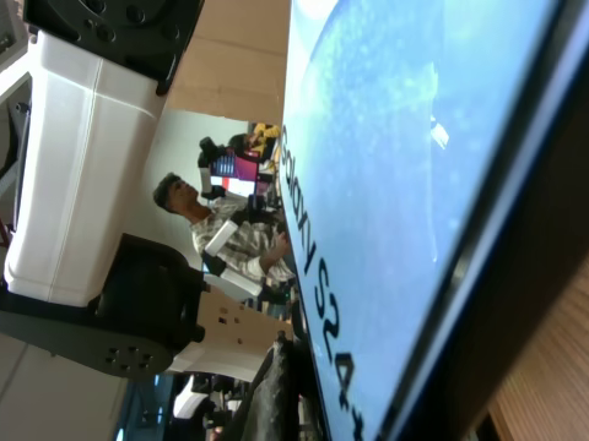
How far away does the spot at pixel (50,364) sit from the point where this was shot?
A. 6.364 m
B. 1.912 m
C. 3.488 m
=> C. 3.488 m
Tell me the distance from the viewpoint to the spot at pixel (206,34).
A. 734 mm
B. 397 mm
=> A. 734 mm
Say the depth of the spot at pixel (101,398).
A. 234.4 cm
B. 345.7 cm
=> B. 345.7 cm
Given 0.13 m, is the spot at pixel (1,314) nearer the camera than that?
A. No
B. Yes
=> A. No
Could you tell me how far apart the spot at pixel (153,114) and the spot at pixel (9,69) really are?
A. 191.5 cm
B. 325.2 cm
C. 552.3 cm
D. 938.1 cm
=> B. 325.2 cm
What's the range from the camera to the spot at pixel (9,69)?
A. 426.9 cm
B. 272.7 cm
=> B. 272.7 cm
